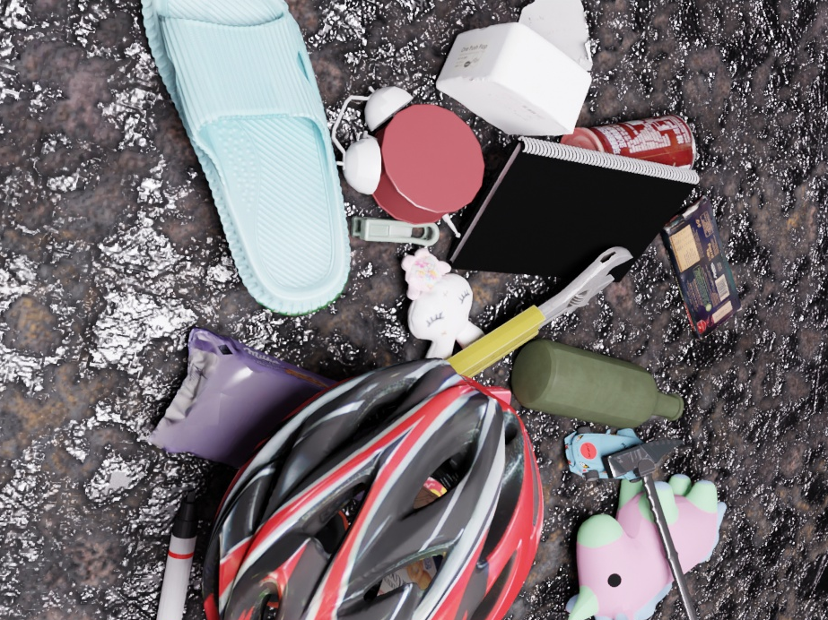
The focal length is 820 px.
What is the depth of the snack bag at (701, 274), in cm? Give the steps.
Edges: (683, 211), (719, 324)
True size ≈ 13.6 cm
Size in the image = √((719 − 683)² + (324 − 211)²) = 119 px
Depth = focal length × true size / size in the image = 820 × 13.6 / 119 = 93.7 cm
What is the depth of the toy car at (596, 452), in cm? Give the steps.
Edges: (564, 441), (642, 441)
True size ≈ 8.5 cm
Size in the image = 642 − 564 = 78 px
Depth = focal length × true size / size in the image = 820 × 8.5 / 78 = 89.4 cm
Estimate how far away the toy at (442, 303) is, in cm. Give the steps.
Edges: (423, 247), (450, 355)
True size ≈ 10.1 cm
Size in the image = √((450 − 423)² + (355 − 247)²) = 111 px
Depth = focal length × true size / size in the image = 820 × 10.1 / 111 = 74.6 cm
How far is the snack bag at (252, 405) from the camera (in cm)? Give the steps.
Edges: (191, 330), (334, 384)
True size ≈ 12.6 cm
Size in the image = √((334 − 191)² + (384 − 330)²) = 153 px
Depth = focal length × true size / size in the image = 820 × 12.6 / 153 = 67.5 cm
